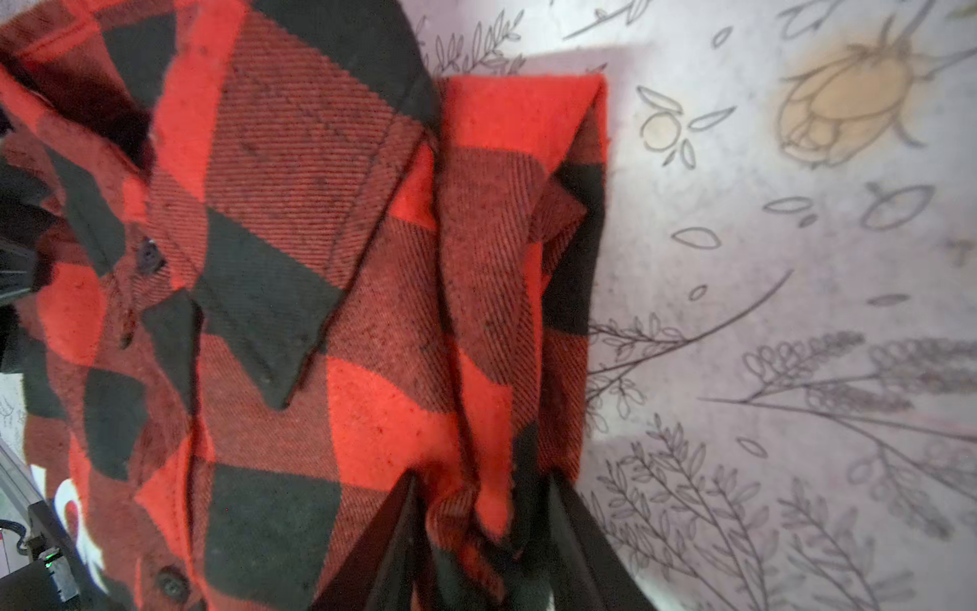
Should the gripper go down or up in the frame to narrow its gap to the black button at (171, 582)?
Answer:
Down
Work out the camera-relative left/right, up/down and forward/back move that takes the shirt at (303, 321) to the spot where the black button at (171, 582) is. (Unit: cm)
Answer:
7.2 cm to the left; 9.6 cm down; 4.0 cm forward
